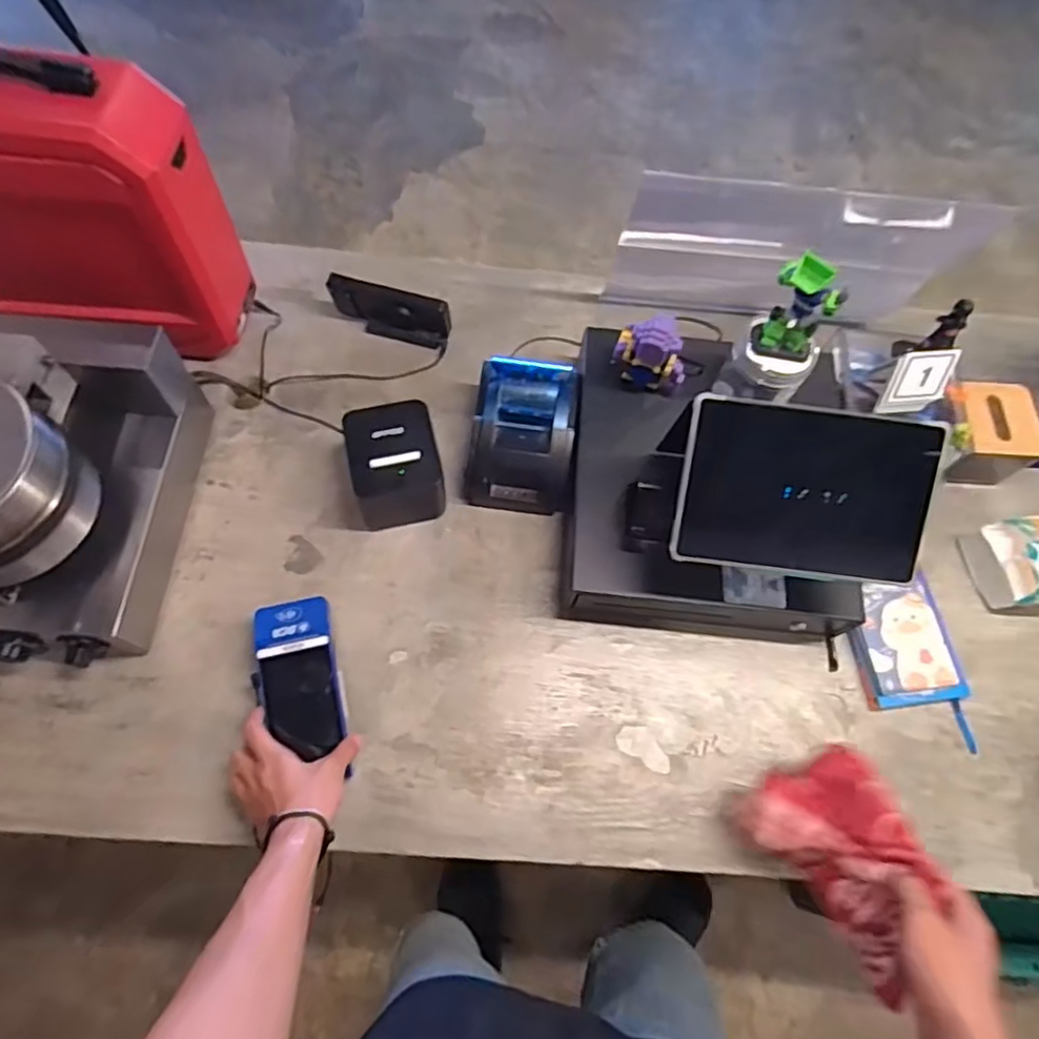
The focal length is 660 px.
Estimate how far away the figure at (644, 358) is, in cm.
78.3
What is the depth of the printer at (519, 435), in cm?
83.9
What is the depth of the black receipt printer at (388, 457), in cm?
81.6
